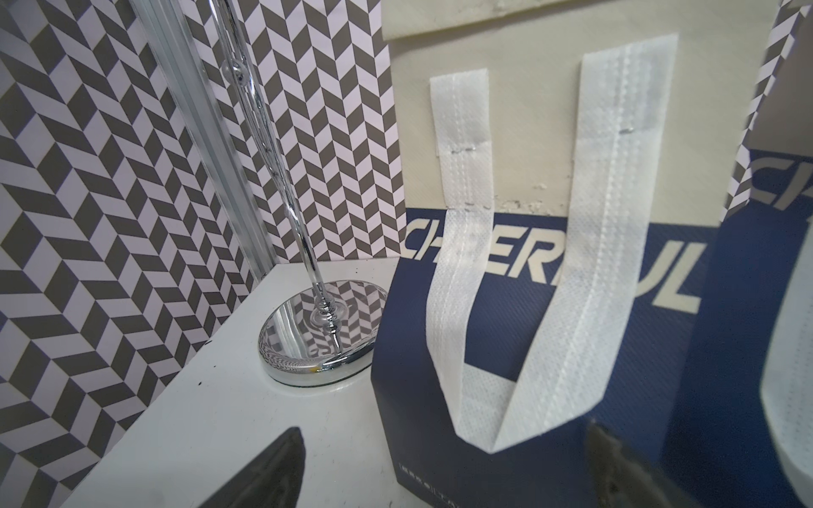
Query: How far ahead of the fingertips is the cream sheet at 528,110, measured along the gripper's pointing direction?
Result: About 60 mm
Query: what's the in-plane offset to the white handle at 572,307 from the tool tip's line
Result: Right by 52 mm, up by 30 mm
Query: Gripper needs to go left or right to reach the cream sheet at 528,110?
Result: Right
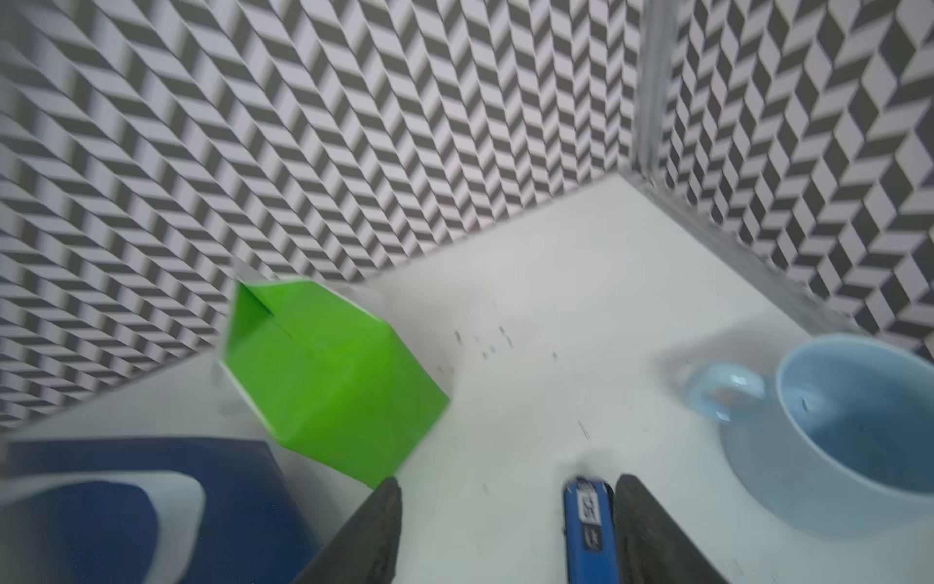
Query: How far ahead of the fingertips is the stapler at 588,526, measured along the gripper's pointing direction?
Result: About 78 mm
Query: what's the in-plane offset to the stapler at 588,526 from the tool tip's line
Result: Right by 70 mm, down by 147 mm
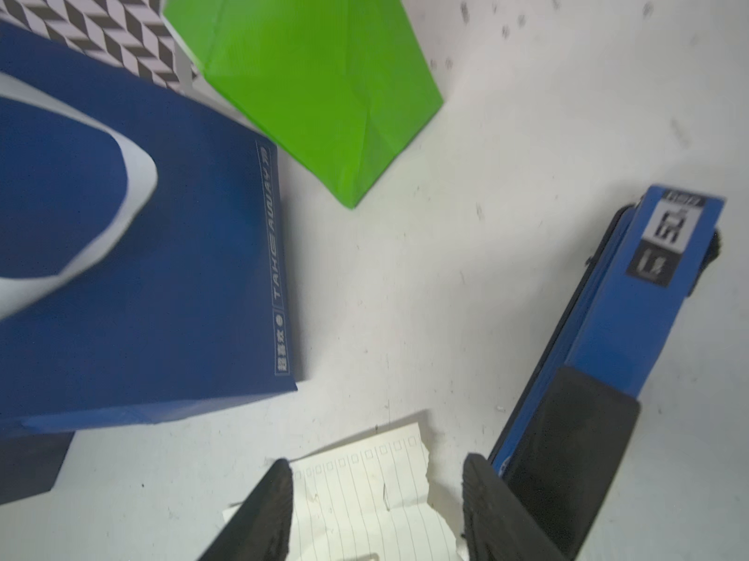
Query: How far ahead of the fingertips is the blue-and-black stapler at 615,315, measured along the gripper's pointing direction?
Result: About 41 mm
Query: what's the in-plane offset to the blue-and-black stapler at 615,315 from the tool tip's line
Result: Right by 95 mm, up by 26 mm
